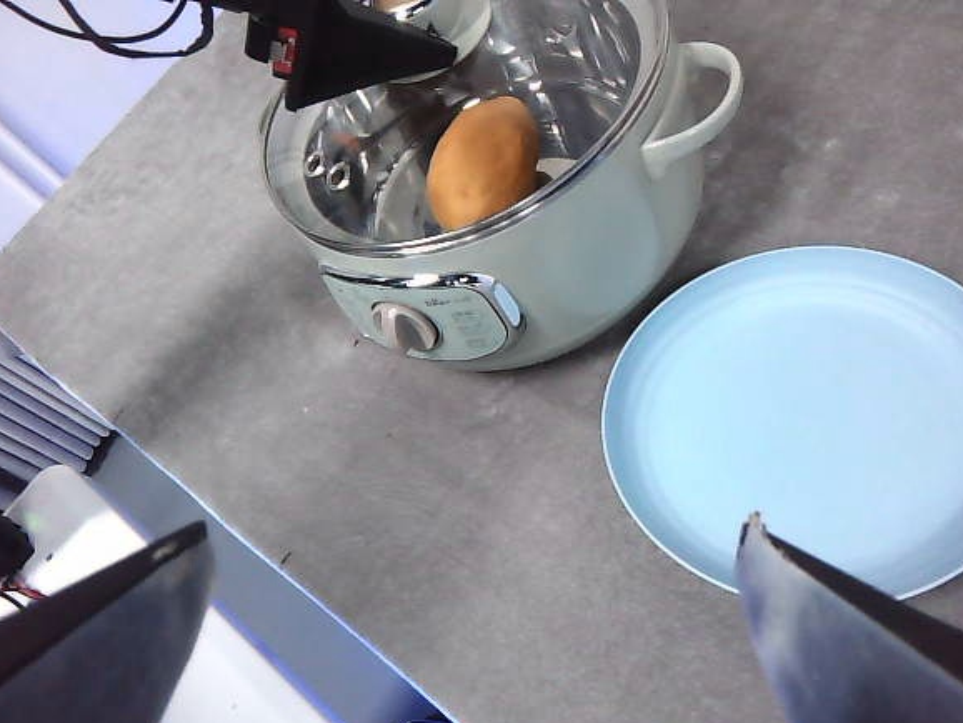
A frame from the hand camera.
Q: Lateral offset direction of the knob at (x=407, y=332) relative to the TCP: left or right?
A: left
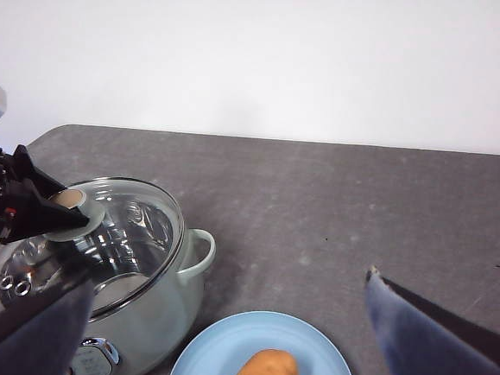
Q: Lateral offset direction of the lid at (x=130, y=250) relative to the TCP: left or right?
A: left
